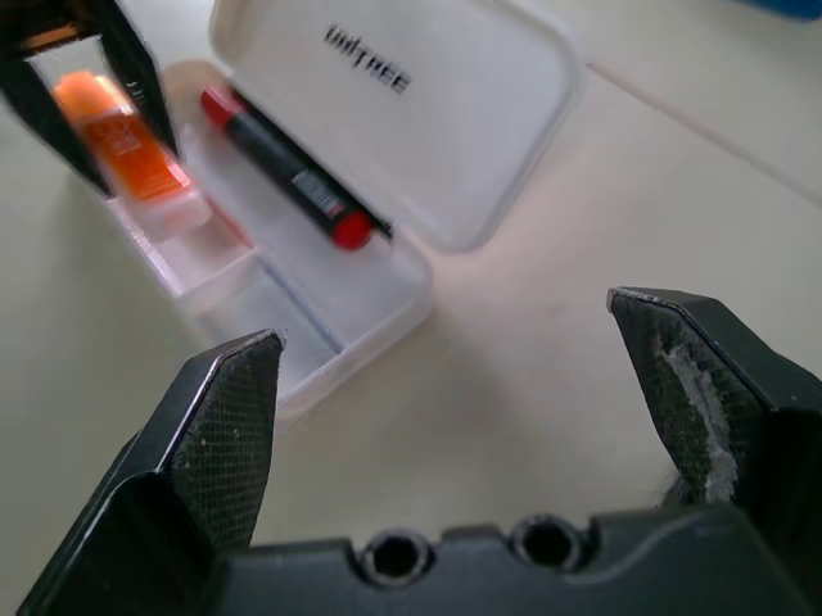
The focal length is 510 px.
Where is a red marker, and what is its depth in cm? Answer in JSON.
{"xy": [341, 221], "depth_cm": 20.9}
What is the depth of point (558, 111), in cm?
17.0
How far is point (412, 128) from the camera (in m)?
0.20
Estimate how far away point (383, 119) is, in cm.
21.1
